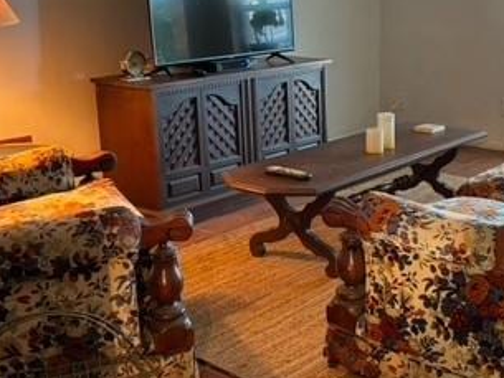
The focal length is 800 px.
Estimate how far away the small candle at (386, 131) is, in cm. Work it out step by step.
Edges: (386, 111), (386, 150)
True size across the view: about 18.0 cm
Size in pixels = 150 - 111 = 39 px
Distance from the camera = focal length * true size / size in pixels = 800 * 18.0 / 39 = 369.2 cm
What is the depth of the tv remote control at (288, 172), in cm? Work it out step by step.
Edges: (264, 168), (311, 176)
True size across the view: about 19.2 cm
Size in pixels = sqrt((311 - 264)^2 + (176 - 168)^2) = 48 px
Distance from the camera = focal length * true size / size in pixels = 800 * 19.2 / 48 = 320.0 cm
